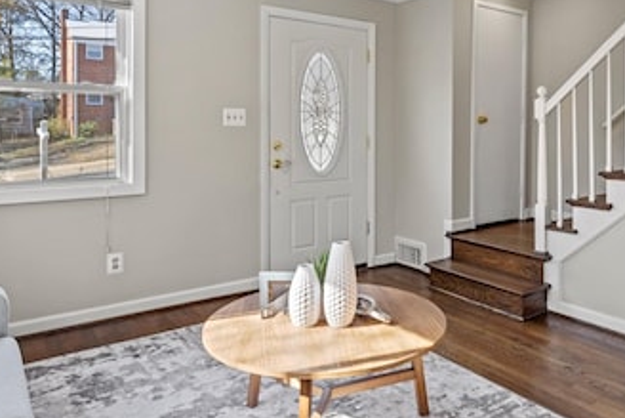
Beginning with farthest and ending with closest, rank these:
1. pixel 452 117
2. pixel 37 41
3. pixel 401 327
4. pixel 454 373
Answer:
pixel 452 117 → pixel 37 41 → pixel 454 373 → pixel 401 327

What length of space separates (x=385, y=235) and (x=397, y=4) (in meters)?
2.03

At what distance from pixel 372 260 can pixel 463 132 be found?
1.35 metres

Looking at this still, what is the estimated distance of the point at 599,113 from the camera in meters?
4.13

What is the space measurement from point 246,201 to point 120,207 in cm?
84

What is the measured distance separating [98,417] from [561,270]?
2.69m

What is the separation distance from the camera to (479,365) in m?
2.87

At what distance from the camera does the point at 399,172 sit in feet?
15.6

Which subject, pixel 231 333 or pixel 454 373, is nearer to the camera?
pixel 231 333

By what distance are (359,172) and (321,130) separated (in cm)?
51

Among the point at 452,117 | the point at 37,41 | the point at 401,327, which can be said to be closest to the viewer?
the point at 401,327

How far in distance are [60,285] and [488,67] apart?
3447mm

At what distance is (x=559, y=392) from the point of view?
2.53m

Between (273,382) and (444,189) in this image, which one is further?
(444,189)

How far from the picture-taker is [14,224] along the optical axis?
342cm

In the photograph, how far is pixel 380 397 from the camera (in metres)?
2.58

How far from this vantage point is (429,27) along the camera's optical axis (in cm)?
428

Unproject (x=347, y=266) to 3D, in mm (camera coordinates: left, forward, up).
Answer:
(-154, 2224, -218)

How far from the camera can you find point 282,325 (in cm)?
226

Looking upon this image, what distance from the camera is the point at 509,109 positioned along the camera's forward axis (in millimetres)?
4559

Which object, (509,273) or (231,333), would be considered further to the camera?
(509,273)

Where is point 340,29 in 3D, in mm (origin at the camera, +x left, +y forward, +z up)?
(-235, 4302, 1451)

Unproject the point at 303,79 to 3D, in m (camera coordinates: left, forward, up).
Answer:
(0.05, 4.21, 1.01)
